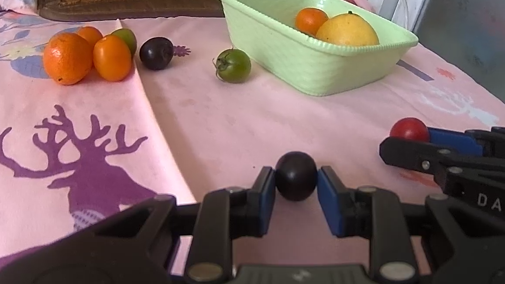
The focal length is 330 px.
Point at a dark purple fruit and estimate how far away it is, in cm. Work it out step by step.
Position in the image: (295, 175)
Opposite edges: (296, 151), (296, 201)
Apparent size = 201 - 151 = 50 px
True size ≈ 2.5 cm
Distance from the camera = focal length · true size / apparent size = 330 · 2.5 / 50 = 16.5 cm
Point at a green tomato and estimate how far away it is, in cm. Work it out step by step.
Position in the image: (233, 65)
Opposite edges: (214, 66), (251, 66)
Apparent size = 251 - 214 = 37 px
True size ≈ 3.0 cm
Distance from the camera = focal length · true size / apparent size = 330 · 3.0 / 37 = 26.8 cm
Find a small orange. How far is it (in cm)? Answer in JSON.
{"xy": [310, 19], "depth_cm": 38.8}
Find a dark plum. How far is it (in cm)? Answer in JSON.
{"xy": [156, 53], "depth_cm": 24.3}
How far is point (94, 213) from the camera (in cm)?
12.8
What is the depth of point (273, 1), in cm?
38.5
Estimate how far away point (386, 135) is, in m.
0.257
